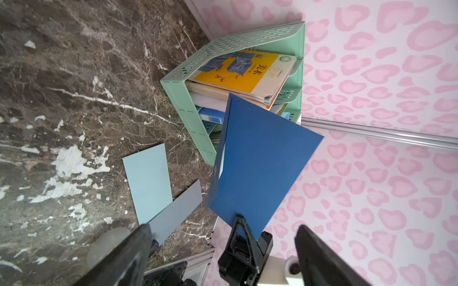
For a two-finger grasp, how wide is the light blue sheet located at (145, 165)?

4.2 inches

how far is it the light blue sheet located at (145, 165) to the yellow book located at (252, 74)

13.8 inches

